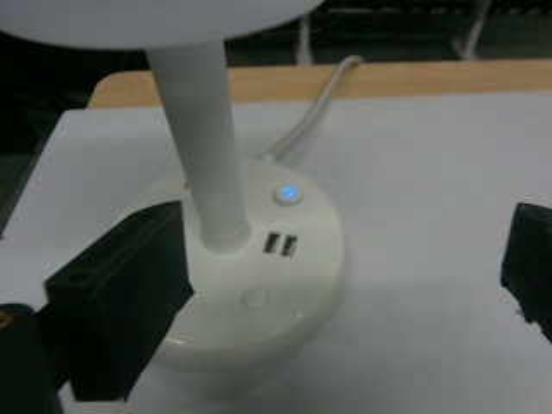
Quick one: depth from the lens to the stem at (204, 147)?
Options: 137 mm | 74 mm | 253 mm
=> 137 mm
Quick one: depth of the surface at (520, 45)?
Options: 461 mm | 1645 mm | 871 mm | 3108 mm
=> 1645 mm
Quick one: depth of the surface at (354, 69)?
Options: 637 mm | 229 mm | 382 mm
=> 382 mm
